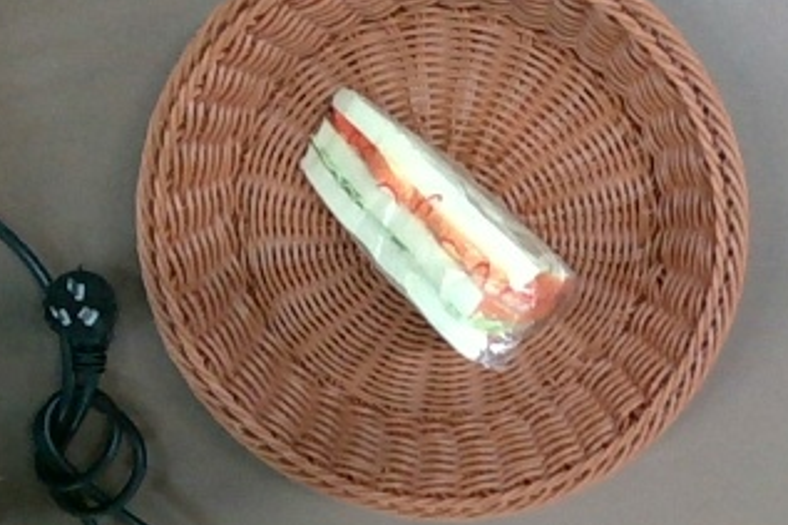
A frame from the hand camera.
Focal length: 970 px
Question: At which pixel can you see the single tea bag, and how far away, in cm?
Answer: This photo doesn't show any single tea bag.

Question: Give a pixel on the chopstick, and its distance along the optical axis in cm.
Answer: I can't spot any chopstick.

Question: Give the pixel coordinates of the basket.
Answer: column 259, row 362

